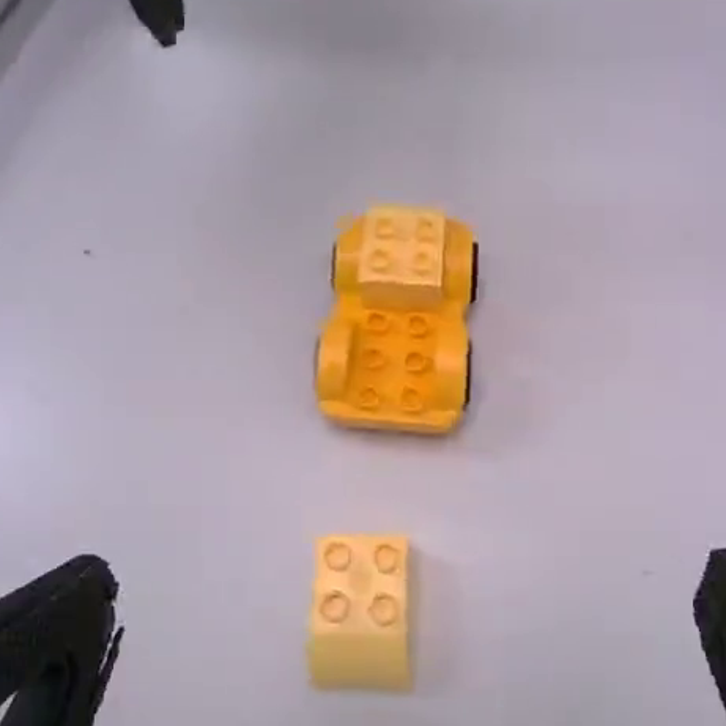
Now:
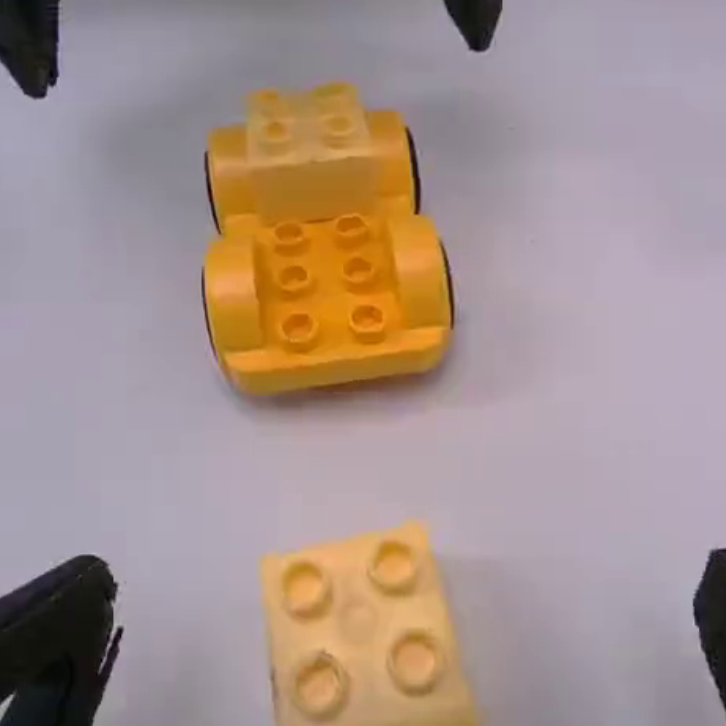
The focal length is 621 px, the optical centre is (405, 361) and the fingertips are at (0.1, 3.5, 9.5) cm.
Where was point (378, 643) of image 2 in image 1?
[368, 594]
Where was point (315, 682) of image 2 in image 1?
[333, 603]
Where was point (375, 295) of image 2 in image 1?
[421, 380]
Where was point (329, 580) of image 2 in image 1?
[352, 555]
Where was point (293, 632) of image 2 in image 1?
[328, 575]
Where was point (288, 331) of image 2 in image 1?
[362, 396]
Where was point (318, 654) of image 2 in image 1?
[338, 591]
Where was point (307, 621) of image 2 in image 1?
[337, 571]
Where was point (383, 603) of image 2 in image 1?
[375, 575]
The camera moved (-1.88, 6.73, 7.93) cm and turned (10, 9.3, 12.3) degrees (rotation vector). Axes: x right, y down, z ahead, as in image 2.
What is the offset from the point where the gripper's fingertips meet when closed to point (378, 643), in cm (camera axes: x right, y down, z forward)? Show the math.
Same point in image 1: (368, 594)
Lens distortion: small
With the camera's turn undone = (368, 594) rotated by (-10, -9.3, -12.3) degrees = (327, 747)
Shift in y = 747 − 643 = 104 px
Pixels from centre = 747 − 361 = 386 px
Depth = (focal length × move down − pixels from centre × move ahead) / shift = (621 × 6.73 − 386 × 7.93) / 104 = (4179.33 − 3060.98) / 104 = 1118.35 / 104 = 10.8 cm
Right of the camera = (x − centre x) × depth / focal length = (378 − 405) × 10.8 / 621 = -0.5 cm
Down from the camera = (y − centre y) × depth / focal length = (643 − 361) × 10.8 / 621 = 4.9 cm
From the fingertips = (right, down, depth) − fingertips = (-0.5, 4.9, 10.8) − (0.1, 3.5, 9.5) = (-0.6, 1.4, 1.3) cm
Between the fingers? no
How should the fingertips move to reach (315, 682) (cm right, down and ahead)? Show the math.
Same point in image 1: (333, 603)
Lens distortion: small
With the camera's turn undone = (333, 603) rotated by (-10, -9.3, -12.3) degrees = (290, 770)
Shift in y = 770 − 682 = 88 px
Pixels from centre = 770 − 361 = 409 px
Depth = (focal length × move down − pixels from centre × move ahead) / shift = (621 × 6.73 − 409 × 7.93) / 88 = (4179.33 − 3243.37) / 88 = 935.96 / 88 = 10.6 cm
Right of the camera = (x − centre x) × depth / focal length = (315 − 405) × 10.6 / 621 = -1.5 cm
Down from the camera = (y − centre y) × depth / focal length = (682 − 361) × 10.6 / 621 = 5.5 cm
From the fingertips = (right, down, depth) − fingertips = (-1.5, 5.5, 10.6) − (0.1, 3.5, 9.5) = (-1.6, 2.0, 1.1) cm
Between the fingers? no
